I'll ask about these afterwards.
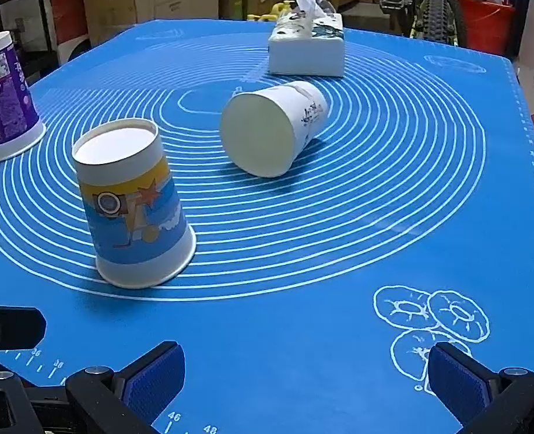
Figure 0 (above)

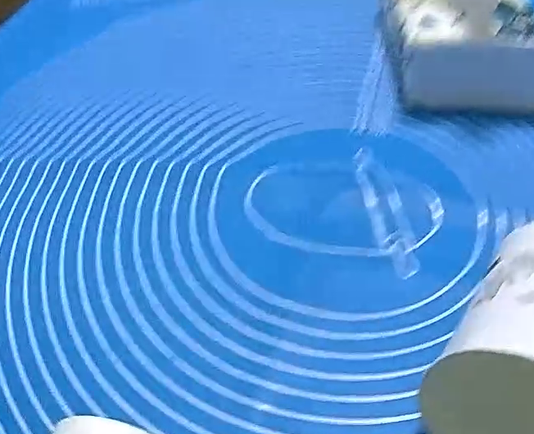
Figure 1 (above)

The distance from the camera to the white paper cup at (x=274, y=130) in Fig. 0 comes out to 0.32 m.
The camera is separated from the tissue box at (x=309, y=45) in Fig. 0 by 0.48 m.
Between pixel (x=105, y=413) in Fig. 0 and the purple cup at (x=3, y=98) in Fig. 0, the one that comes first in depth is pixel (x=105, y=413) in Fig. 0.
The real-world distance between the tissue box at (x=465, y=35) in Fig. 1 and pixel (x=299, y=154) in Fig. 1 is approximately 0.12 m.
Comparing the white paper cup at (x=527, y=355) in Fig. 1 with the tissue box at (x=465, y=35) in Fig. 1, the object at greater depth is the tissue box.
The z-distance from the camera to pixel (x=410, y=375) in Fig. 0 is 0.20 m.
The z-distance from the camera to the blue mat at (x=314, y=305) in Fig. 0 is 0.24 m.
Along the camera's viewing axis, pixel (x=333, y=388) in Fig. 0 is 0.20 m out.
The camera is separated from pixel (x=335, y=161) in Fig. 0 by 0.36 m.
